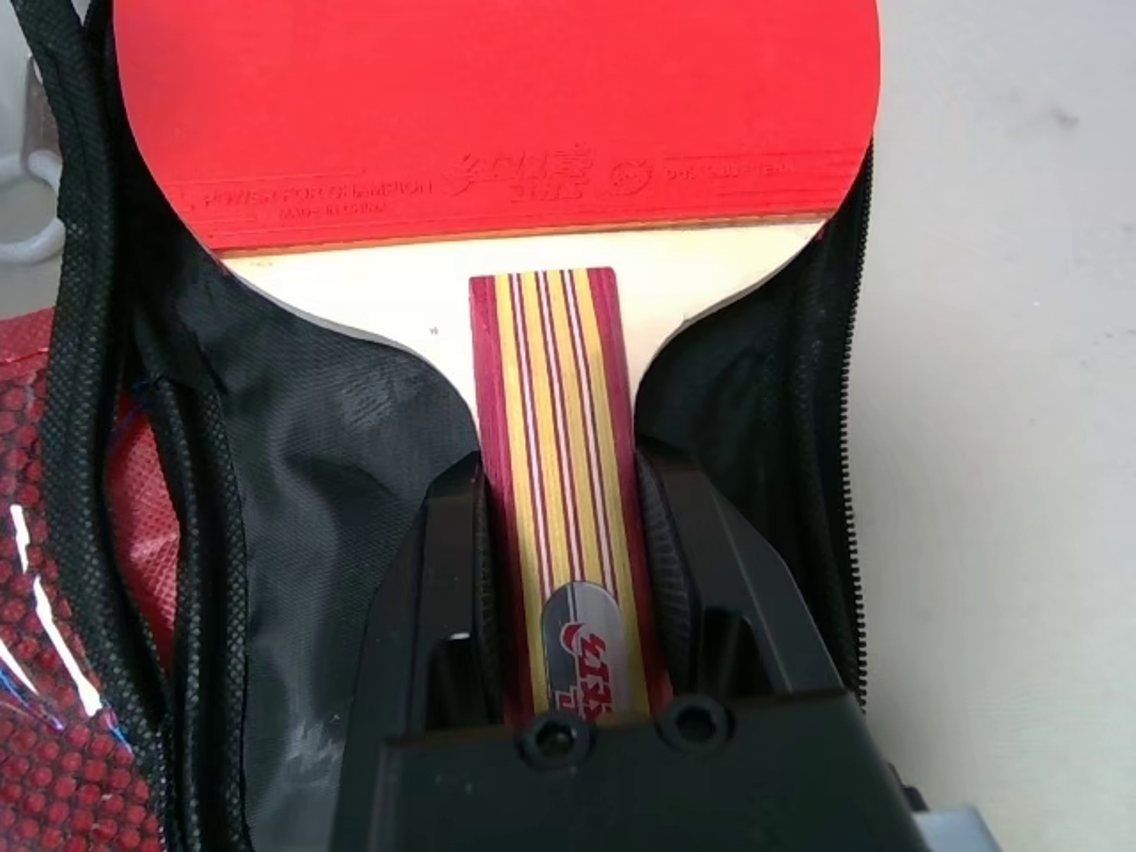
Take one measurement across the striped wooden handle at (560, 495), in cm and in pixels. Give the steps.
Physical size ≈ 2.1 cm
Opposite edges: (496, 502), (633, 488)
Size in pixels = √((633 − 496)² + (502 − 488)²) = 138 px
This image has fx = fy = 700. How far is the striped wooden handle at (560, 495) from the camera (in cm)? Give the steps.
Distance from the camera = focal length × physical size / size in pixels = 700 × 2.1 / 138 = 10.7 cm
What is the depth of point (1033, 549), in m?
0.133
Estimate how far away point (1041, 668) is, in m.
0.129
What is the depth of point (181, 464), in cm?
12.3
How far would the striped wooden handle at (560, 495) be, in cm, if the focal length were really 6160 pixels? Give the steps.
Distance from the camera = focal length × physical size / size in pixels = 6160 × 2.1 / 138 = 93.7 cm
